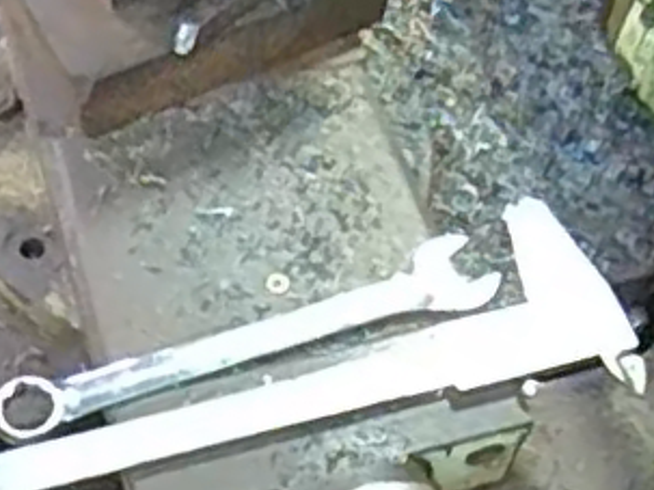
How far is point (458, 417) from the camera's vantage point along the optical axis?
420 millimetres

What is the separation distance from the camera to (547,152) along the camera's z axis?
0.583m

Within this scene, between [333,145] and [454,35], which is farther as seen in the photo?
[454,35]

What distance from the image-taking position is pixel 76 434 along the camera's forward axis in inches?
15.60

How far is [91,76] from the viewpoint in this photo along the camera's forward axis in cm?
44.7

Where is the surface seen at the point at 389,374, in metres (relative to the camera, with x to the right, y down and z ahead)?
(0.022, 0.045, 0.424)

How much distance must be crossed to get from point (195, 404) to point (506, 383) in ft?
0.355

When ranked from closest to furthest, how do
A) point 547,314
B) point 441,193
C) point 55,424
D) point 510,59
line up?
1. point 55,424
2. point 547,314
3. point 441,193
4. point 510,59

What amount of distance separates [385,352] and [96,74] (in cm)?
14.8

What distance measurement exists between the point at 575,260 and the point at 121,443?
0.601 feet

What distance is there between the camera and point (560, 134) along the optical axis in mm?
589

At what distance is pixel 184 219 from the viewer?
17.99 inches

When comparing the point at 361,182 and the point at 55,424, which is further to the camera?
the point at 361,182

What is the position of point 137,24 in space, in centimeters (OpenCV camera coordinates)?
(-7.3, -8.5, 46.6)

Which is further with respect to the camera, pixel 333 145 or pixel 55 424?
pixel 333 145

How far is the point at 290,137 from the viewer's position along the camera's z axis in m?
0.484

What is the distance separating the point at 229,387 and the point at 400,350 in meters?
0.062

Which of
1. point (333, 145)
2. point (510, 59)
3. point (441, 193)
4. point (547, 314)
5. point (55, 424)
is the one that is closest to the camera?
point (55, 424)

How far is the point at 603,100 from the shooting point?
599mm

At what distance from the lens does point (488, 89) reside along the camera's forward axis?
23.62 inches

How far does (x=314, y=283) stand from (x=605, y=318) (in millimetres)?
106

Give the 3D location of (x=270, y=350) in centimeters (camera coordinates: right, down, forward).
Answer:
(-2.0, 3.7, 42.8)

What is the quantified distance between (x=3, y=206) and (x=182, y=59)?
0.371 ft
